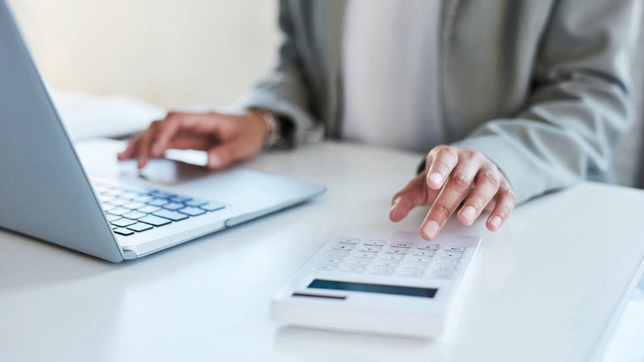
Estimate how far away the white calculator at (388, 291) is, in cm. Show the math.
Edge pixels: (272, 317), (479, 237)
Real size ≈ 14.5 cm
Apparent size = √((479 - 272)² + (317 - 237)²) = 222 px
Focal length ≈ 670 px
Distance from the camera = focal length · real size / apparent size = 670 · 14.5 / 222 = 43.8 cm
